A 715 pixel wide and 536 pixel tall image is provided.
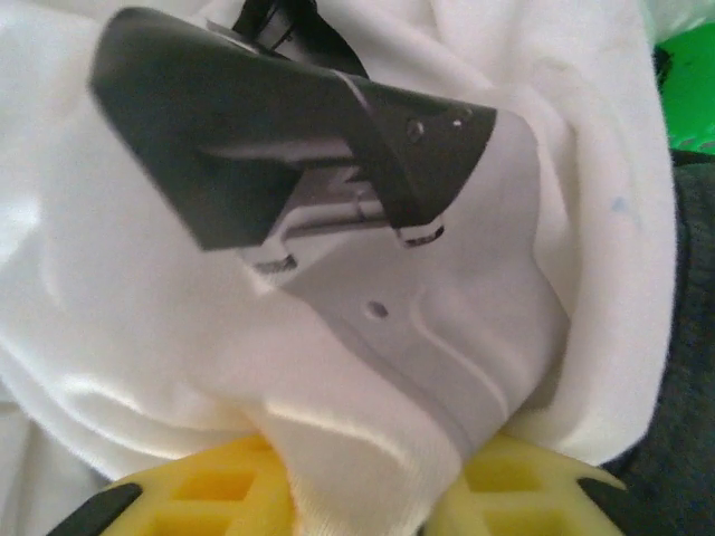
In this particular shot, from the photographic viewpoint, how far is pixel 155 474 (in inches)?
2.67

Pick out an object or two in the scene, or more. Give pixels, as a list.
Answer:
- white t-shirt (369, 446)

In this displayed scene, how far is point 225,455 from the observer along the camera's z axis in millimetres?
73

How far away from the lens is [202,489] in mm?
69

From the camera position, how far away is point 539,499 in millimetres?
58

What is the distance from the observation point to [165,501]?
6.1 cm

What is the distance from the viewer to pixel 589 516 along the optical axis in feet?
0.179

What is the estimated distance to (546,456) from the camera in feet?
0.228

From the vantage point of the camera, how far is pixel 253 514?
0.057 m
